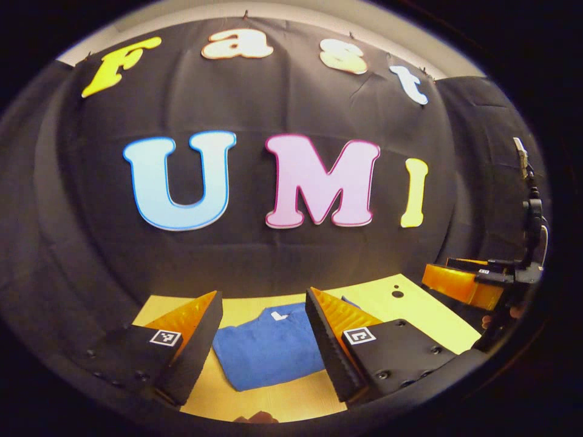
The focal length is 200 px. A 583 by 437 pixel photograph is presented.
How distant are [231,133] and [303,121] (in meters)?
0.214

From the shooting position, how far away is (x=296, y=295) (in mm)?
664

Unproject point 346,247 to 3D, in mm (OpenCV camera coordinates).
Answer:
(186, 109, 626)

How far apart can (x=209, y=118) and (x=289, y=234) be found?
0.452m

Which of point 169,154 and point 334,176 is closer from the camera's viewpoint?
point 169,154

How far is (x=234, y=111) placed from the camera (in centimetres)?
44.5

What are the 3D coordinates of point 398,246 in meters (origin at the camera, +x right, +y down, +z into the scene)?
(0.434, 0.123, 0.692)

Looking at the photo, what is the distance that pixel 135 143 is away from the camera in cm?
37.7

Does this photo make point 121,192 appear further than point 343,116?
No

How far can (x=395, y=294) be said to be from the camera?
0.635 metres

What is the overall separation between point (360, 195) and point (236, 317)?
0.602 metres

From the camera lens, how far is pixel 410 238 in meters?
0.705

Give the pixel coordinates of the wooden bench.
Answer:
(420, 309)

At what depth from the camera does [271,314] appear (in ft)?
1.847

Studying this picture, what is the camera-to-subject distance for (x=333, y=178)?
559 millimetres

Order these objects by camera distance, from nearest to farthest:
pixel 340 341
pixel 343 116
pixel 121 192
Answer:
1. pixel 340 341
2. pixel 121 192
3. pixel 343 116

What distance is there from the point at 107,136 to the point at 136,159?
161 millimetres

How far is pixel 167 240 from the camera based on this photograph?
491 millimetres
